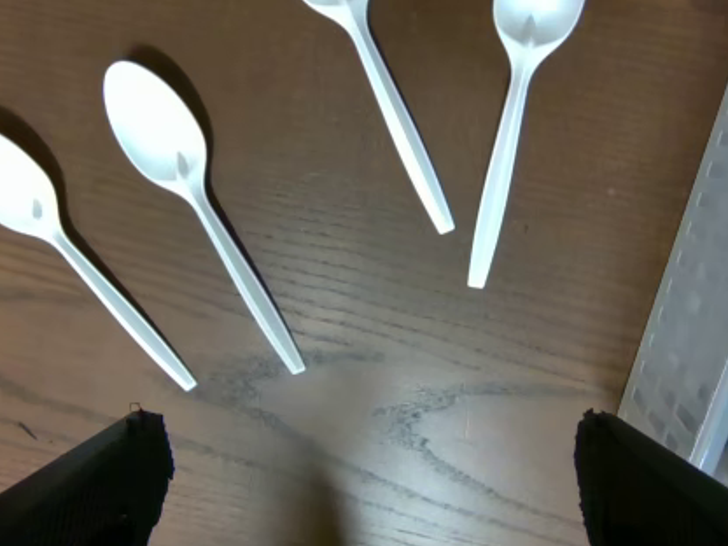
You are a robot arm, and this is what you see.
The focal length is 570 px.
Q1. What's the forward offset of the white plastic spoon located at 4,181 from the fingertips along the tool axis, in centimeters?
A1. Looks like 18.3 cm.

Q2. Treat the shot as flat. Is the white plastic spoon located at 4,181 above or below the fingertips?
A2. In the shot, the white plastic spoon located at 4,181 is above the fingertips.

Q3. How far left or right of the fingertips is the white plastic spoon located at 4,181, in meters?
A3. Around 0.172 m to the left.

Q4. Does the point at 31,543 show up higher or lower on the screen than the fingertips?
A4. In the frame, the point at 31,543 appears lower than the fingertips.

